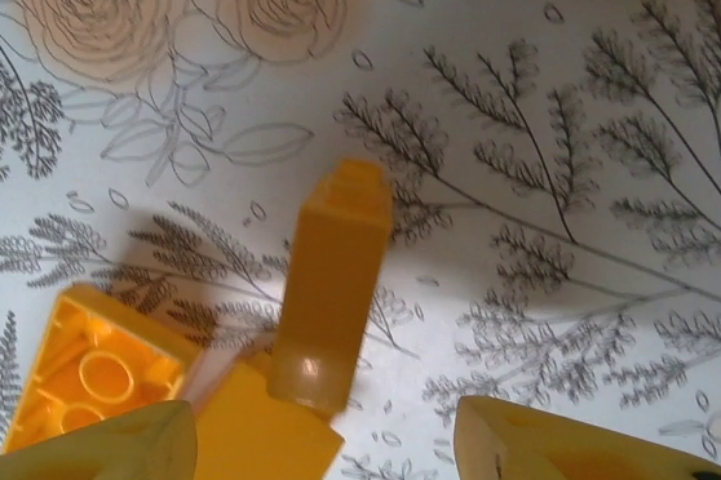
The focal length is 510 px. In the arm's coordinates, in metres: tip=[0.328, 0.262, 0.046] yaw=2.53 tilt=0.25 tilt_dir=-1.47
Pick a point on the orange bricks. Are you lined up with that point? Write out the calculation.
Orange bricks: pixel (335, 276)
Going straight down, the gripper lands at: (325, 420)
Gap right in the picture ≈ 0.002 m
Gap up in the picture ≈ 0.029 m
Picture right, in the arm's axes = (cos(yaw), sin(yaw)) = (cos(2.53), sin(2.53)) = (-0.819, 0.574)
Picture up, in the arm's axes = (-sin(yaw), cos(yaw)) = (-0.574, -0.819)
Move = gap right × picture right + gap up × picture up = 0.002 × (-0.819, 0.574) + 0.029 × (-0.574, -0.819) = (-0.018, -0.023) m
Target = tip + move = (0.328, 0.262) + (-0.018, -0.023) = (0.310, 0.239) m
Distance to move = √((-0.018)² + (-0.023)²) = 0.029 m
Lined up (within 0.02 m)? 0.029 ≥ 0.02, so no
